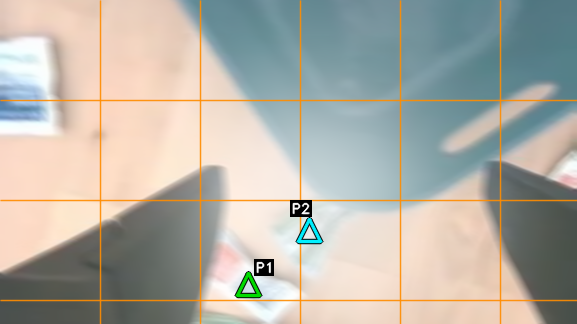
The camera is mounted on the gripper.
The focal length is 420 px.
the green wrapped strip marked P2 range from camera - 0.23 metres
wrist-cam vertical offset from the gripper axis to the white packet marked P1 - down by 0.12 metres
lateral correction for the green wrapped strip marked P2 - left
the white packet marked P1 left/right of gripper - left
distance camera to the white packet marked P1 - 0.23 metres
